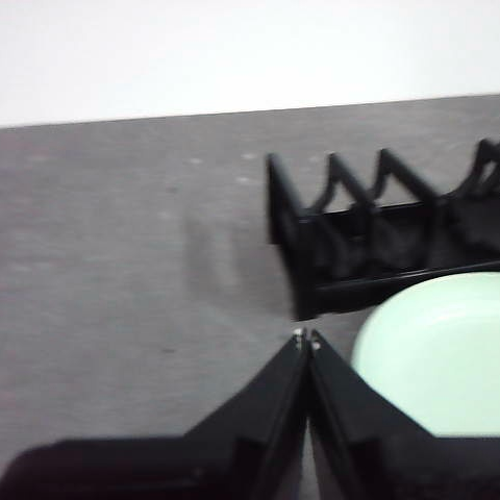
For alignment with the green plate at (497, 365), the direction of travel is right.
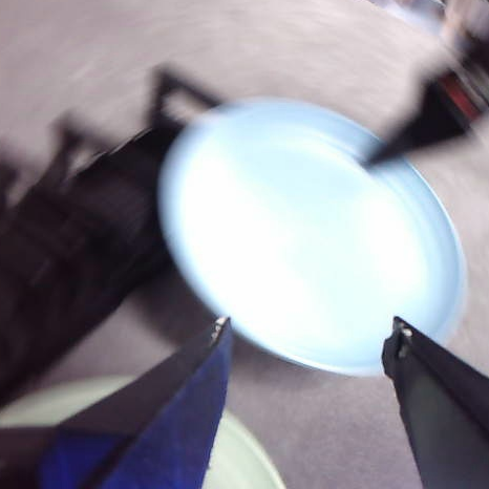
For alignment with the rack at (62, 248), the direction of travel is left.
